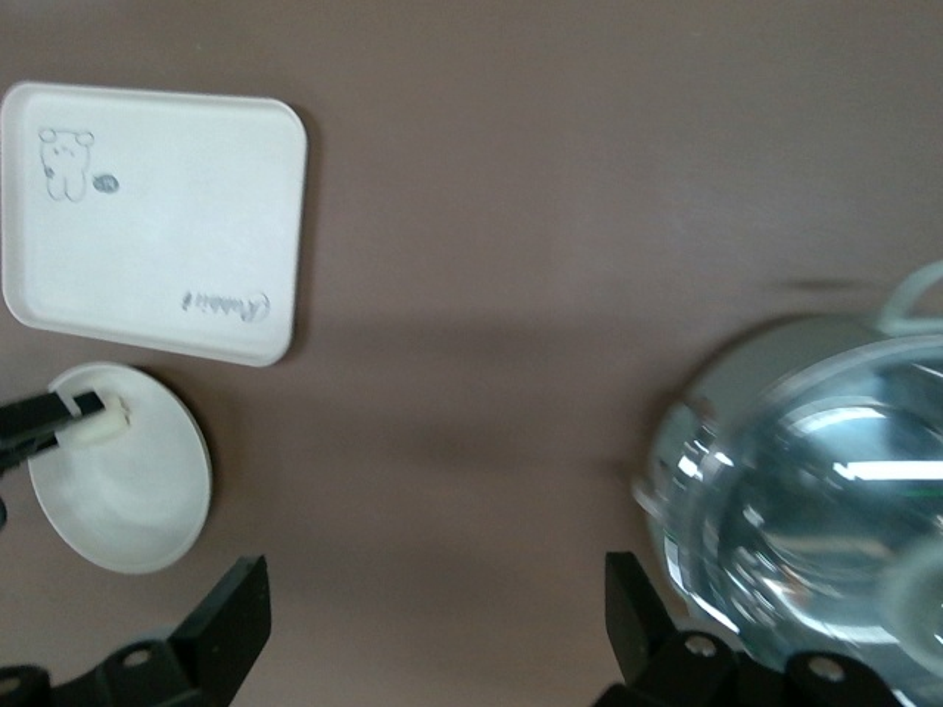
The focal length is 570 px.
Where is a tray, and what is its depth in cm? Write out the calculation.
Position in the image: (152, 214)
Edge pixels: (139, 345), (156, 92)
Apparent size = sqrt((156 - 139)**2 + (345 - 92)**2) = 254 px
True size ~ 22.6 cm
Distance from the camera = focal length * true size / apparent size = 570 * 22.6 / 254 = 50.7 cm
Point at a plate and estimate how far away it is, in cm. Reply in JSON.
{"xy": [125, 500], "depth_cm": 55.7}
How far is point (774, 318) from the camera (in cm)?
40.8
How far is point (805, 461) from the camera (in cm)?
38.0
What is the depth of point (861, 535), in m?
0.367
